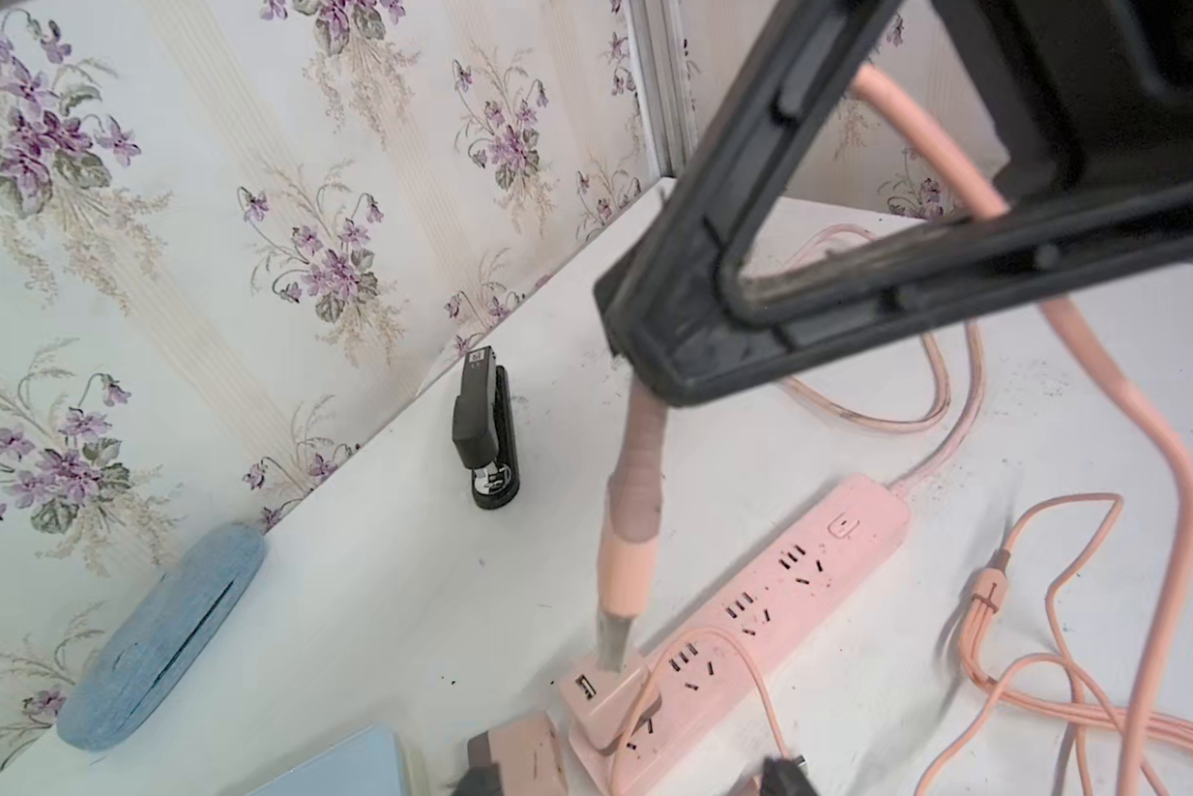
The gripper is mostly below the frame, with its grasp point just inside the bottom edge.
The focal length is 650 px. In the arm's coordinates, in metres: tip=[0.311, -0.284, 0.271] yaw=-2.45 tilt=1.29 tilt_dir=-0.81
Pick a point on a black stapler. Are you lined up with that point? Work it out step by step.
Black stapler: at (482, 440)
Spot straight below the gripper: below the image
Error right in the image ≈ -0.158 m
Error up in the image ≈ 0.296 m
Image right, in the arm's axes = (cos(yaw), sin(yaw)) = (cos(-2.45), sin(-2.45)) = (-0.770, -0.638)
Image up, in the arm's axes = (-sin(yaw), cos(yaw)) = (0.638, -0.770)
Move = error right * image right + error up * image up = -0.158 * (-0.770, -0.638) + 0.296 * (0.638, -0.770) = (0.311, -0.127) m
New position = tip + move = (0.311, -0.284) + (0.311, -0.127) = (0.622, -0.411) m
Distance to move = sqrt(0.311^2 + (-0.127)^2) = 0.336 m
Lined up (within 0.02 m)? 0.336 >= 0.02, so no
